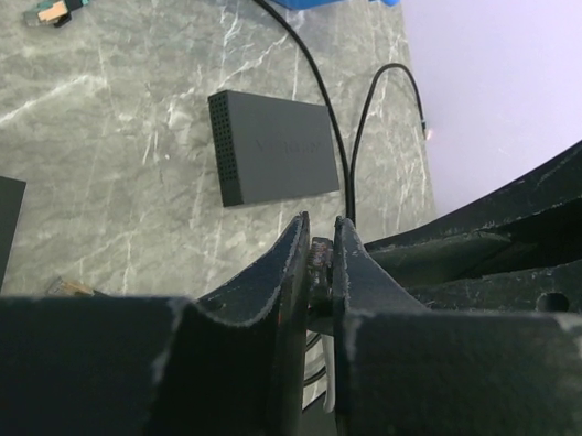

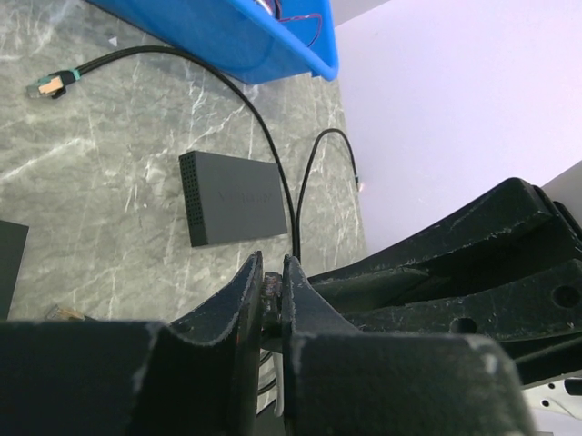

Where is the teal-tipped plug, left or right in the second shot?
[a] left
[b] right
a
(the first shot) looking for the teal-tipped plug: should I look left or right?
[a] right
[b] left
b
